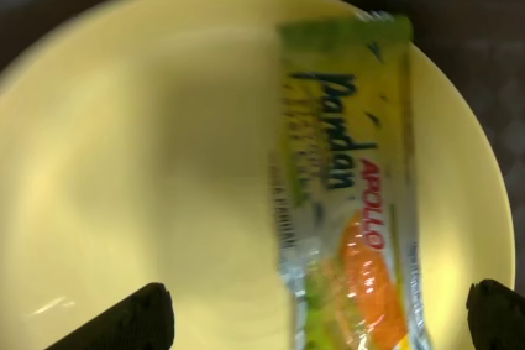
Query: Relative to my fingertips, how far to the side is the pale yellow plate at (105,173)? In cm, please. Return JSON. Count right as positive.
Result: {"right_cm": -7.3}
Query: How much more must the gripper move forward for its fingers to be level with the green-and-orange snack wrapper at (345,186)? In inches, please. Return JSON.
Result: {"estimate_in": 1.8}
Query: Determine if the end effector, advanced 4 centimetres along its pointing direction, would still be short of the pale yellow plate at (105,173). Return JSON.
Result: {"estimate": true}
